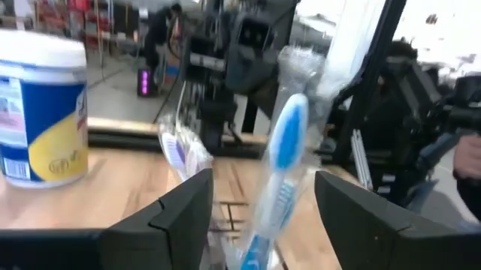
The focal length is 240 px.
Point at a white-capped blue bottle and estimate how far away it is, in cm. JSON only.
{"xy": [43, 149], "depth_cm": 33.6}
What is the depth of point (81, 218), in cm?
32.0
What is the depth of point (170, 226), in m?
0.060
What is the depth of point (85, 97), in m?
0.372
